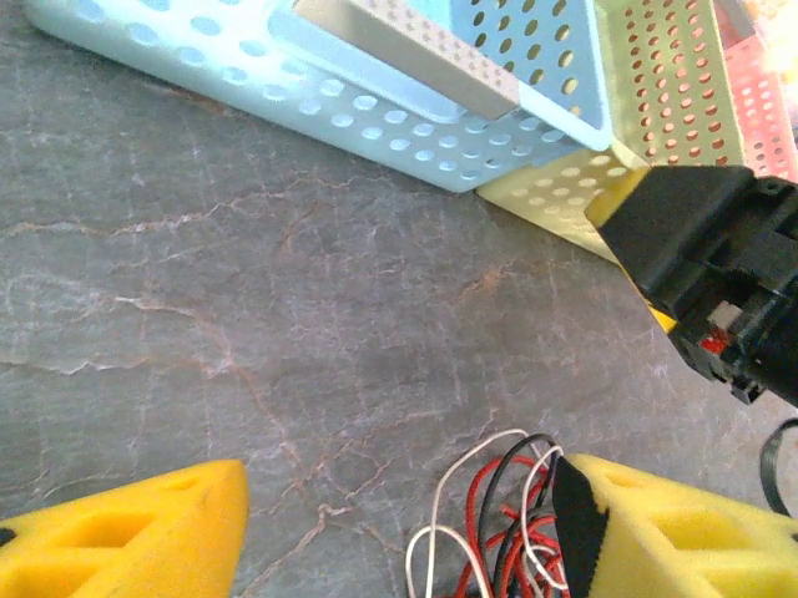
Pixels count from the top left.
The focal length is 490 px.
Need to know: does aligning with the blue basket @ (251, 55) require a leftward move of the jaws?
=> Yes.
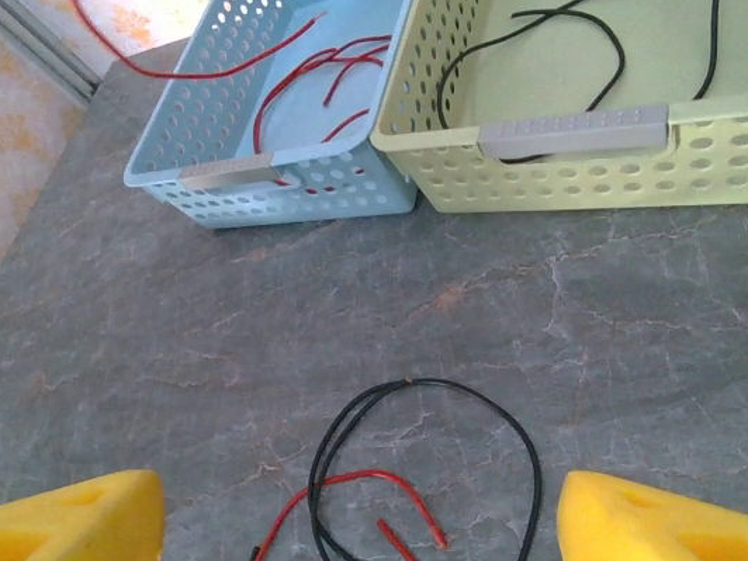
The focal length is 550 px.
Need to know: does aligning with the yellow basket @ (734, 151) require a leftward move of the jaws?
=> No.
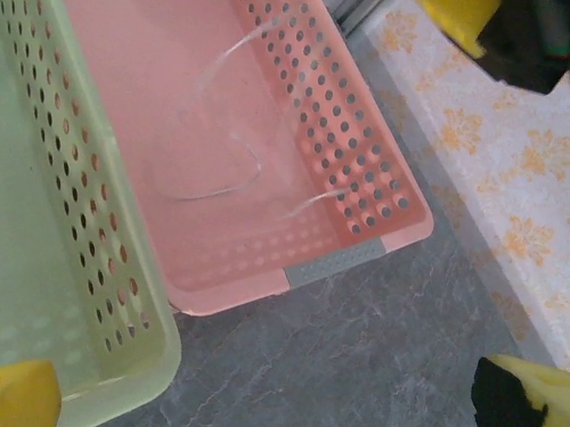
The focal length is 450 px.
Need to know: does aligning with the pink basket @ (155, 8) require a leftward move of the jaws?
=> Yes.
